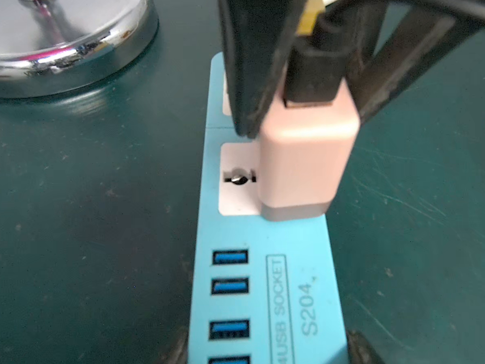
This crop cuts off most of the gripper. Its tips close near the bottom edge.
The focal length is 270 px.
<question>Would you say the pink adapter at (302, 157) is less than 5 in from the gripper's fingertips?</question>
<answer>Yep</answer>
